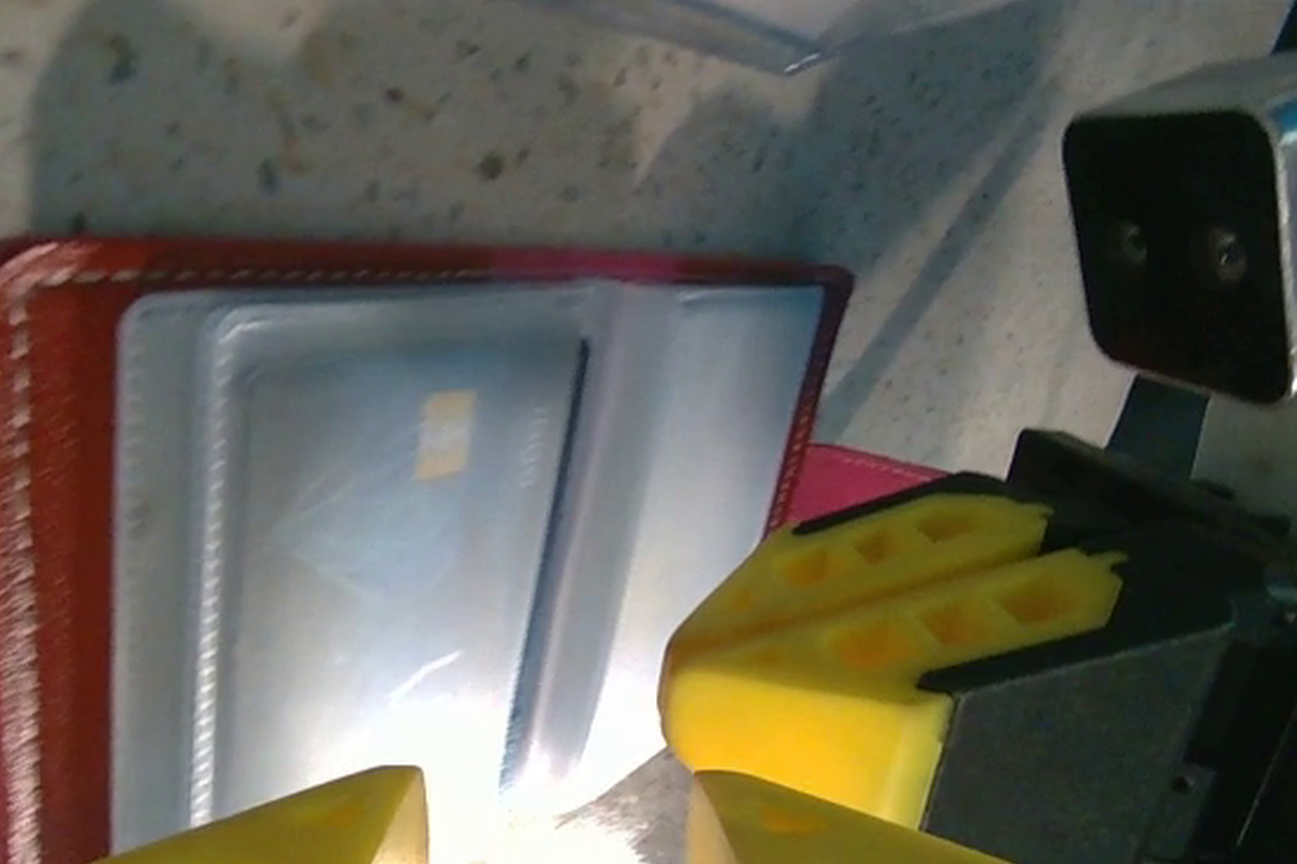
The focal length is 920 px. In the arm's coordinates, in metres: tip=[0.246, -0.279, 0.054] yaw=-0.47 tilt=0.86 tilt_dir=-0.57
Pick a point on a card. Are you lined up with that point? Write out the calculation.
Card: pixel (391, 554)
Where the gripper would land, going straight down: (351, 667)
Offset right in the picture ≈ 0.008 m
Offset up in the picture ≈ 0.013 m
Picture right, in the arm's axes = (cos(yaw), sin(yaw)) = (cos(-0.47), sin(-0.47)) = (0.892, -0.453)
Picture up, in the arm's axes = (-sin(yaw), cos(yaw)) = (0.453, 0.892)
Move = offset right × picture right + offset up × picture up = 0.008 × (0.892, -0.453) + 0.013 × (0.453, 0.892) = (0.013, 0.008) m
Goal = tip + move = (0.246, -0.279) + (0.013, 0.008) = (0.259, -0.271) m
Length of the move = √(0.013² + 0.008²) = 0.015 m
Lined up (within 0.02 m)? 0.015 < 0.02, so yes
